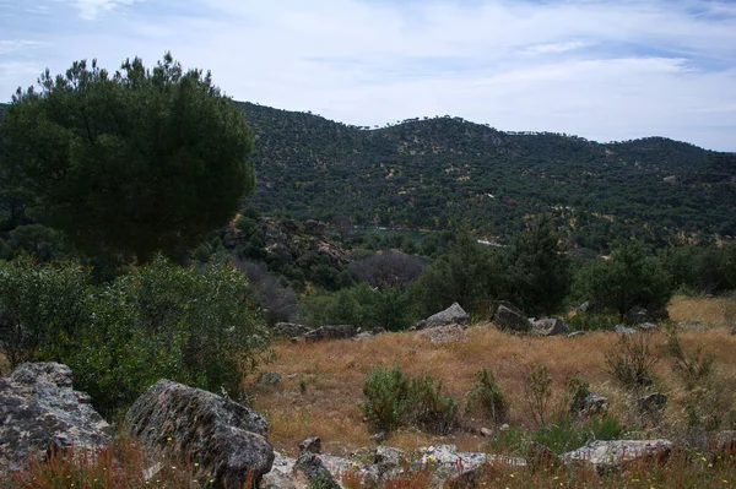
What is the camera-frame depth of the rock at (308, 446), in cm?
576.6
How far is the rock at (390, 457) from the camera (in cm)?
489.1
